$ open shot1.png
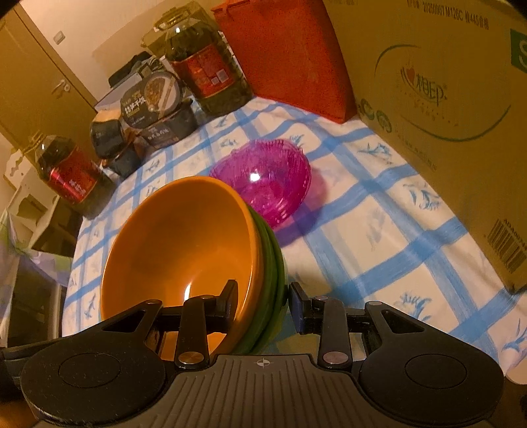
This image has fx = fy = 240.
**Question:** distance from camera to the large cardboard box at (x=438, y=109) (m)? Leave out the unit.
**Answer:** 0.184

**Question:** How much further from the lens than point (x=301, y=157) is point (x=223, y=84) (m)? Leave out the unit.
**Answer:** 0.217

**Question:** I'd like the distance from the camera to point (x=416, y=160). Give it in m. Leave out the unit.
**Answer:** 0.293

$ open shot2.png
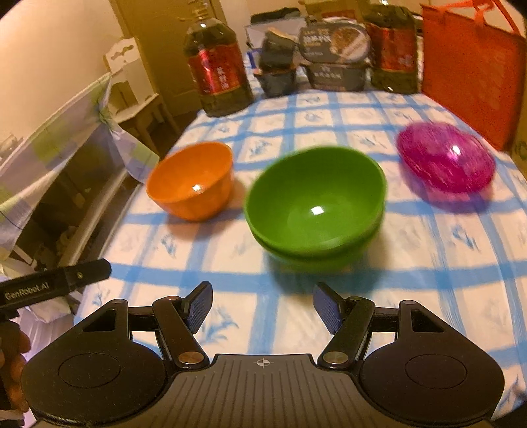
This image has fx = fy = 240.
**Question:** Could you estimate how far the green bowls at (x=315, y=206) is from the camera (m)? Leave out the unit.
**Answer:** 0.314

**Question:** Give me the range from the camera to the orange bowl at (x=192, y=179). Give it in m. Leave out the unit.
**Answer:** 0.426

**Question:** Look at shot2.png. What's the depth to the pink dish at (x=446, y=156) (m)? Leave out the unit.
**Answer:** 0.333

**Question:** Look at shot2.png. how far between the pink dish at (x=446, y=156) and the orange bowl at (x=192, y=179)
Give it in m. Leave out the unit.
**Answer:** 0.462

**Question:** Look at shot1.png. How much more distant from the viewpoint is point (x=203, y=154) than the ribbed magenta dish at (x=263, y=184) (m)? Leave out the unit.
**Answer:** 0.147

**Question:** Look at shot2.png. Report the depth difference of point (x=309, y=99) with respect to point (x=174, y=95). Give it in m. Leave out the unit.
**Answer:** -1.337

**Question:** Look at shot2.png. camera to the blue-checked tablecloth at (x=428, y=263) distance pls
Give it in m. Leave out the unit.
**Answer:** 0.249

